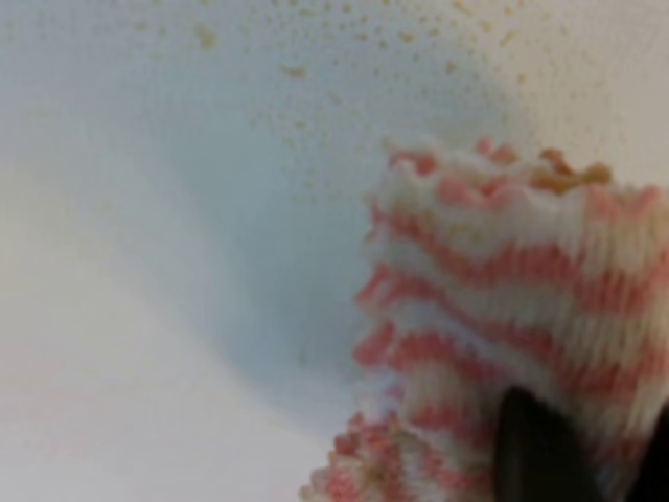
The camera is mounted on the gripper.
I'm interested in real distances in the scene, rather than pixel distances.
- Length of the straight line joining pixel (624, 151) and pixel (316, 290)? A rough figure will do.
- 99 mm.
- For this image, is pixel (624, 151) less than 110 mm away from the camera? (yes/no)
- No.
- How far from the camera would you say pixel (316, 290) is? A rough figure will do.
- 189 mm.
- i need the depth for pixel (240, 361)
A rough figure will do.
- 190 mm.
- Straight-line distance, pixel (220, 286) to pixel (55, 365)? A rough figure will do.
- 54 mm.
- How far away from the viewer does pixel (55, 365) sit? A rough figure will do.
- 190 mm.
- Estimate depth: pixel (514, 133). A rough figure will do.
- 188 mm.
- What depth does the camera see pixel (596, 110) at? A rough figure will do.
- 188 mm.
